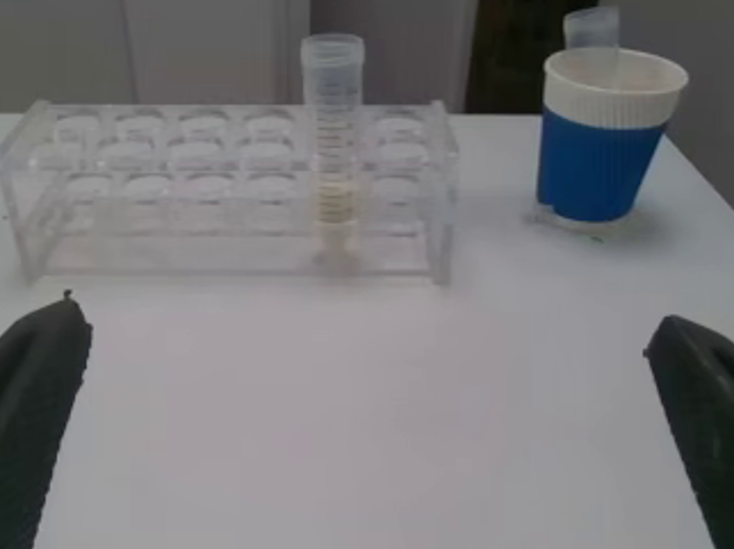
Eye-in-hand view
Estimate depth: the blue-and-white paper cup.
About 43.6 cm.
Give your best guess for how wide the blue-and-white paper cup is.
About 6.2 cm.
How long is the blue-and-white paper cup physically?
About 10.4 cm.
